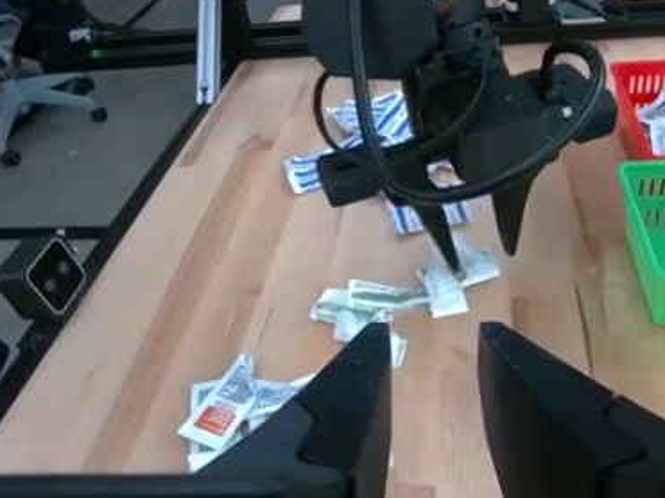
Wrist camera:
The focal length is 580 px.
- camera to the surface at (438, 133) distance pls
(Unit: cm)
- 31.7 cm
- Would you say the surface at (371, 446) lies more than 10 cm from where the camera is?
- No
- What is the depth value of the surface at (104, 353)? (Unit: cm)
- 41.2 cm
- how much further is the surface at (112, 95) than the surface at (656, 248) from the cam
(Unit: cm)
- 246.2 cm
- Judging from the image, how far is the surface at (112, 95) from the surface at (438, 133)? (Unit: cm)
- 283.2 cm
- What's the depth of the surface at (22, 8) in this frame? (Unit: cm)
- 78.0 cm
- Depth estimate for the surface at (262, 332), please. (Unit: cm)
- 40.1 cm
